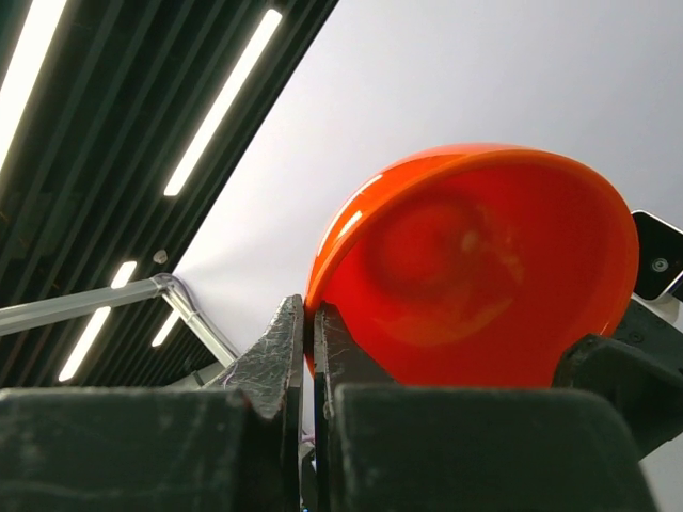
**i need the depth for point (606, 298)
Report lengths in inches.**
Around 6.4 in.

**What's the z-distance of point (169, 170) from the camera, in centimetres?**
Around 246.2 cm.

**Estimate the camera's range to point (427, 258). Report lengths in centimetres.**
Around 18.9 cm.

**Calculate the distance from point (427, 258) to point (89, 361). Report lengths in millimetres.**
Around 3419 mm.

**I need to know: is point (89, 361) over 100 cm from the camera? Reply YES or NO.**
YES.

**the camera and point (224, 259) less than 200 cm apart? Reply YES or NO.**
YES.

